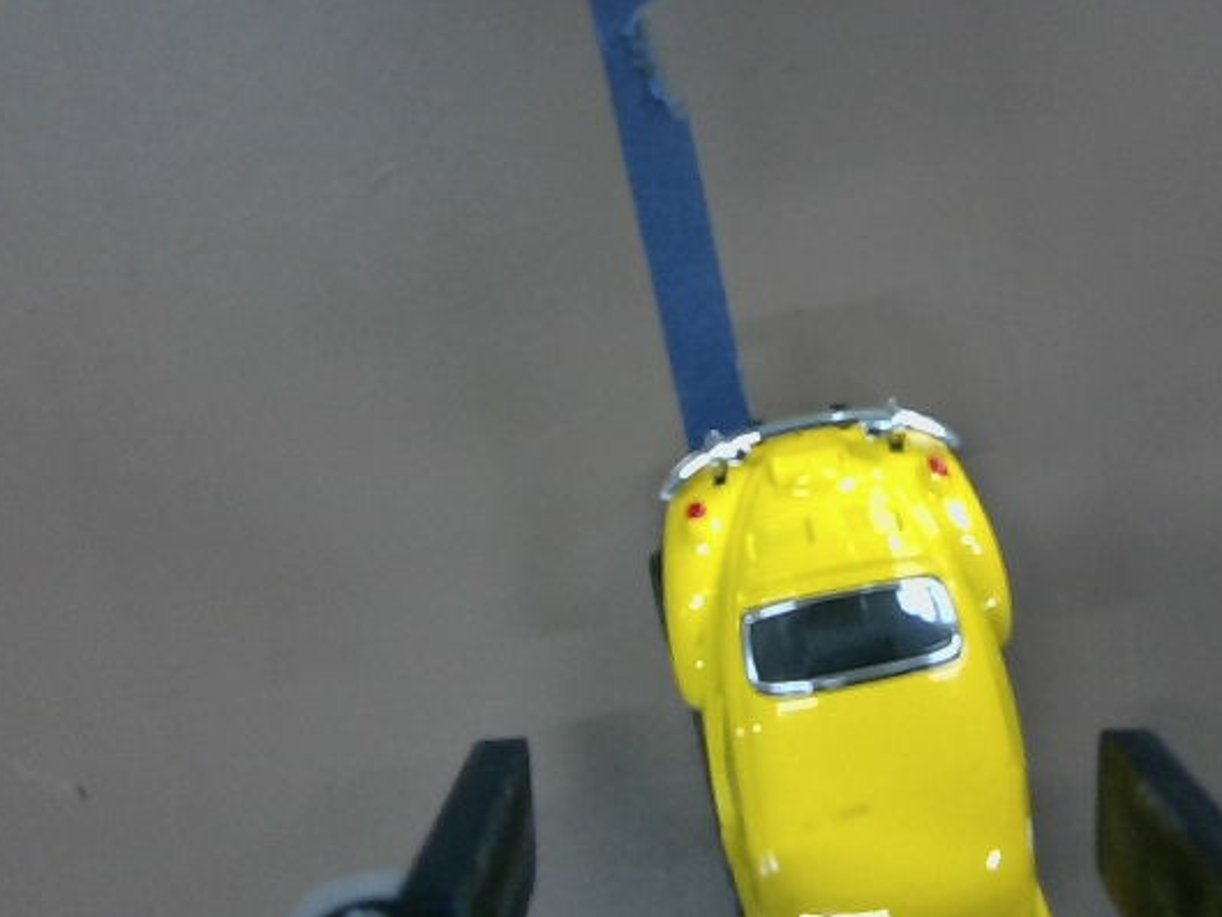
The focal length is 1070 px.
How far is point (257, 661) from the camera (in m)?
0.165
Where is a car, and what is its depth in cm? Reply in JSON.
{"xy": [830, 578], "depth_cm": 13.8}
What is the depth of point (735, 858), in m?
0.142
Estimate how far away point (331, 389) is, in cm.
15.8
